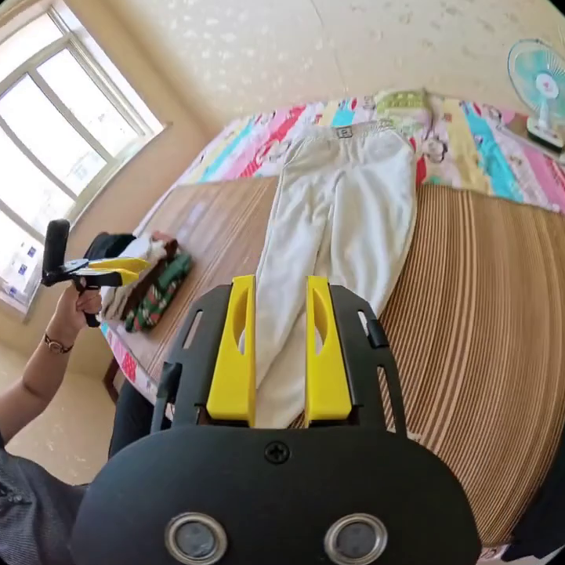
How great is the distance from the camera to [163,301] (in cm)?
57.4

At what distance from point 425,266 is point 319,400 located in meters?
0.42

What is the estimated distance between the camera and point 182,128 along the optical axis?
4.510 ft

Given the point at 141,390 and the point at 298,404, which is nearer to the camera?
the point at 298,404

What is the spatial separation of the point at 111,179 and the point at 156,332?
4.114 feet

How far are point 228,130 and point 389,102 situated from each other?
1.04 metres

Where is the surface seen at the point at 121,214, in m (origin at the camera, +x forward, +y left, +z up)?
(1.212, 1.097, 0.471)

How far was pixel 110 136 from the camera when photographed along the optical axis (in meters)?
1.08

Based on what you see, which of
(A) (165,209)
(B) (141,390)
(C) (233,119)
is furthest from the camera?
(C) (233,119)

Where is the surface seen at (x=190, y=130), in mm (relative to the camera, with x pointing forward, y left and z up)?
(1432, 734, 1239)

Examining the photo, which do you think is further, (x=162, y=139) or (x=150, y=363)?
(x=162, y=139)

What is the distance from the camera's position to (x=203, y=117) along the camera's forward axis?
1396 millimetres

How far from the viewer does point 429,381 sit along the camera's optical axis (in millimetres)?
293

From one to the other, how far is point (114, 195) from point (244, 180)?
1061mm

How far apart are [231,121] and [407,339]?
1742mm

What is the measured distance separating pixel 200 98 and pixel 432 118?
60.91 inches

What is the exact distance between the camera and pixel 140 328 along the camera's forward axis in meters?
0.55

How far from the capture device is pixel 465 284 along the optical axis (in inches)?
13.12

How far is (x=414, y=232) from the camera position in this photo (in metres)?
0.42

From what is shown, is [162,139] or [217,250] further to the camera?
[162,139]

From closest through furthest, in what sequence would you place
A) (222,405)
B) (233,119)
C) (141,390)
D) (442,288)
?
1. (222,405)
2. (442,288)
3. (141,390)
4. (233,119)

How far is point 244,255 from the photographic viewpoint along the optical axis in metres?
0.59

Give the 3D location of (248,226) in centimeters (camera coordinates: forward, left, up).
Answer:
(63.8, 10.0, 16.7)
